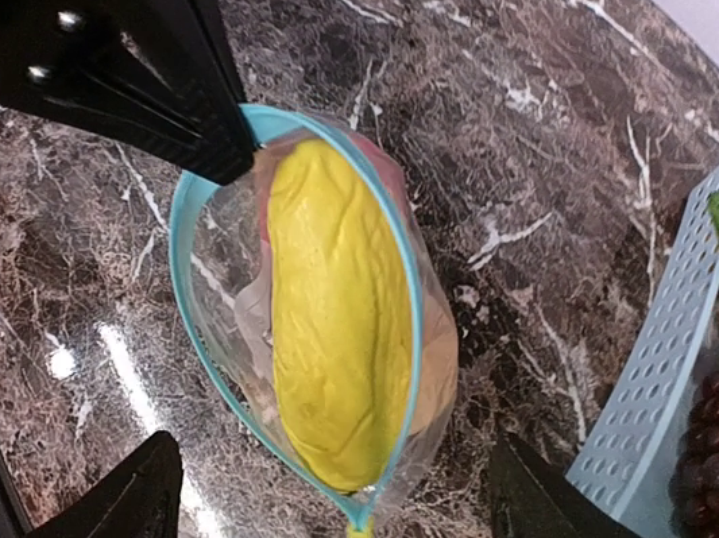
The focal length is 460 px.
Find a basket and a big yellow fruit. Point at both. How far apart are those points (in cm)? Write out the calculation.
Basket: at (623, 467), depth ~ 16.8 cm
Big yellow fruit: at (339, 282), depth ~ 12.2 cm
Offset in the image plane ~ 16.8 cm
Depth offset = 16.8 - 12.2 = 4.6 cm
Distance = sqrt(offset in the image plane**2 + depth offset**2) = sqrt(16.8**2 + 4.6**2) = 17.4 cm
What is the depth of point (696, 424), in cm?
20.8
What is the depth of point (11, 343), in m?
0.27
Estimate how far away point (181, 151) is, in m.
0.12
